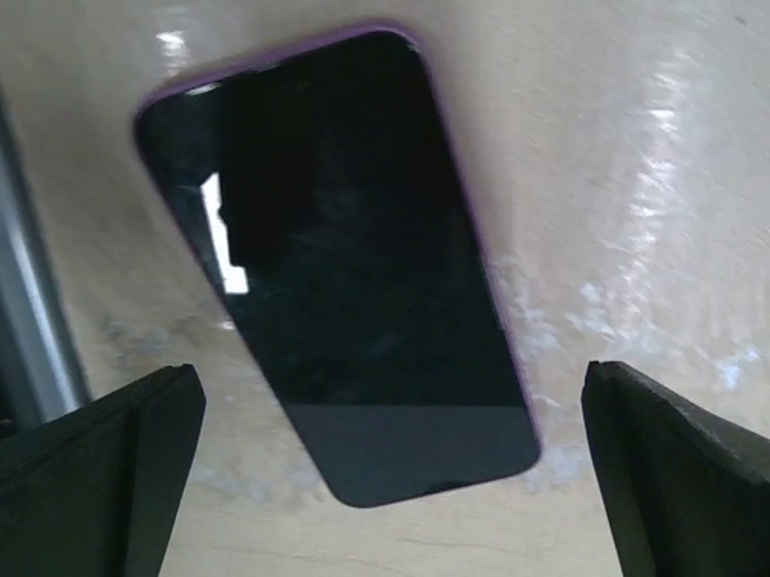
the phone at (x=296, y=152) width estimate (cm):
7.0
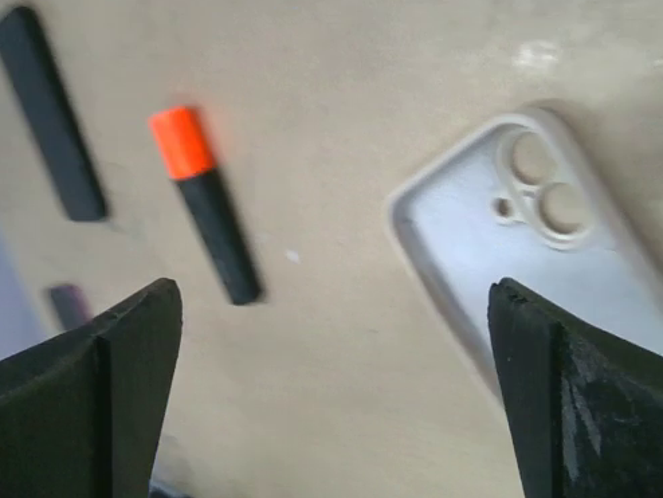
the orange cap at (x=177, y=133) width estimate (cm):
2.4
